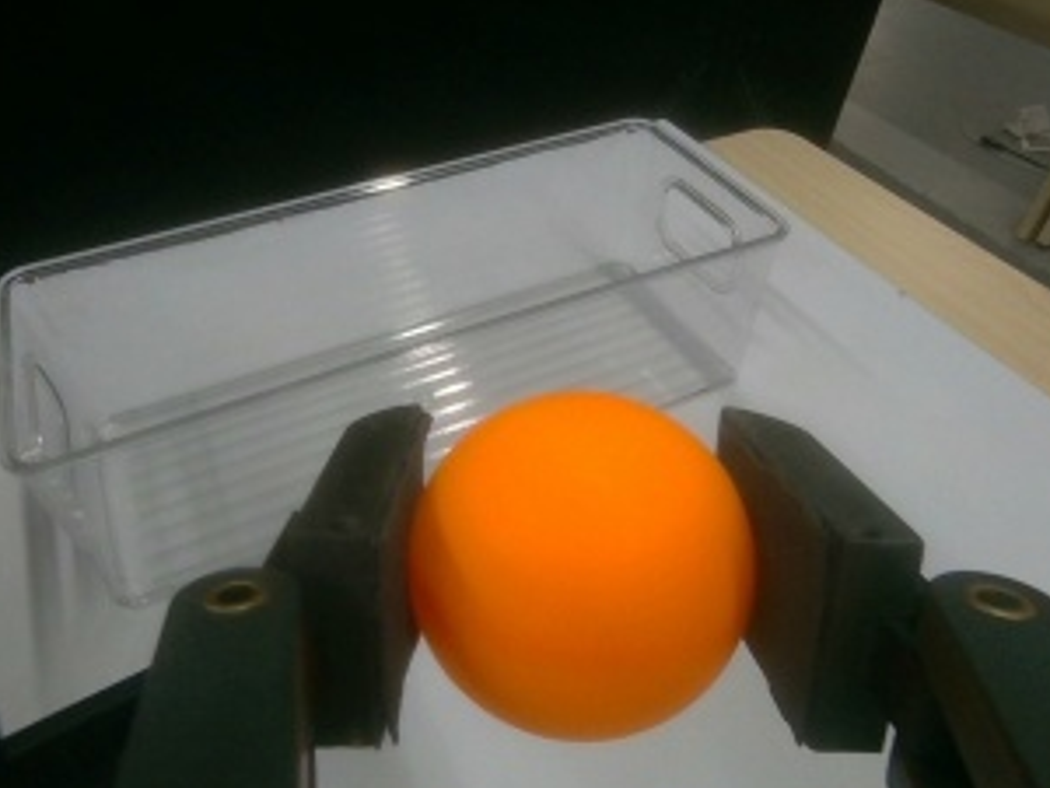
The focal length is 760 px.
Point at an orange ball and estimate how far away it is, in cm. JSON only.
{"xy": [579, 544], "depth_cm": 7.1}
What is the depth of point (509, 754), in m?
0.22
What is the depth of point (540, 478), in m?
0.07
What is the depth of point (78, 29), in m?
0.90
